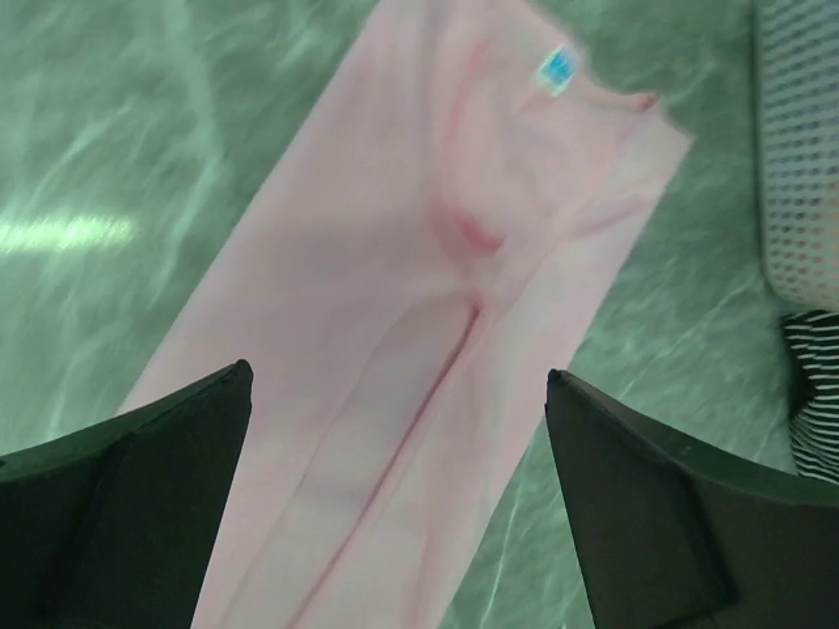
Toward the small blue label: must the pink cloth near (429, 249) shift left or right in the frame?
A) right
B) left
A
Image-space vertical direction needed to move the pink cloth near (429, 249) onto the small blue label: up or down?
A) up
B) down
A
Does the small blue label measure under 60mm across?
A) Yes
B) No
A
